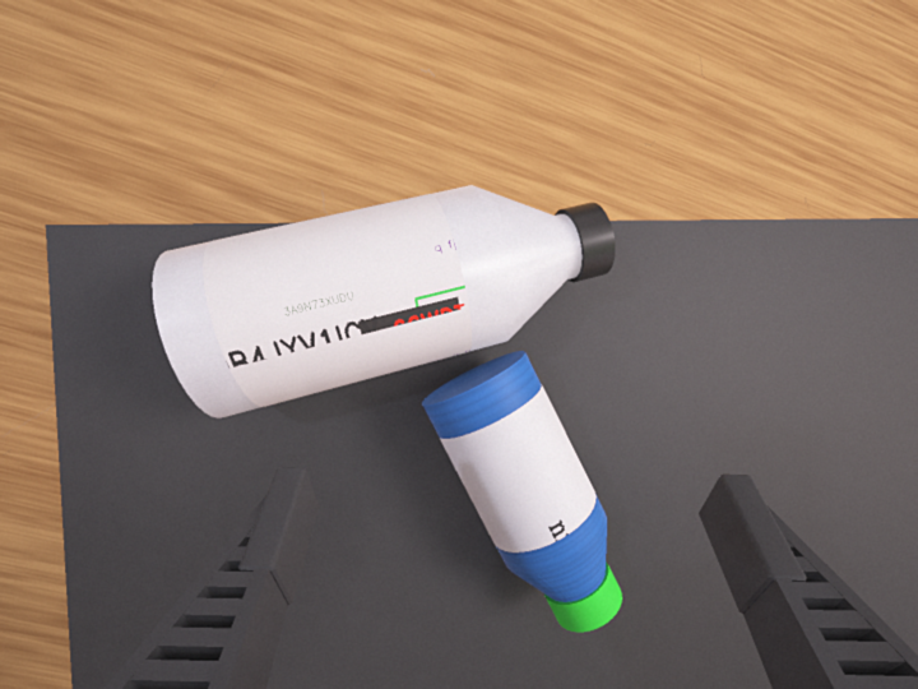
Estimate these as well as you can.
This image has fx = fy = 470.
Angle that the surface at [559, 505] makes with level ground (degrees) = 10
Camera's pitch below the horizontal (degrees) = 81
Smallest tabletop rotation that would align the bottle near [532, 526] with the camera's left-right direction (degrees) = 63
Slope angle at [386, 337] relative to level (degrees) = 35
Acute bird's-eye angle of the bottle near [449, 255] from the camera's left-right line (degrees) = 15
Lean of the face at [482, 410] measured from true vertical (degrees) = 77
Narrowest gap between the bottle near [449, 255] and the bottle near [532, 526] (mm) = 8
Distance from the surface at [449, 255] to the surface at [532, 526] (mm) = 104
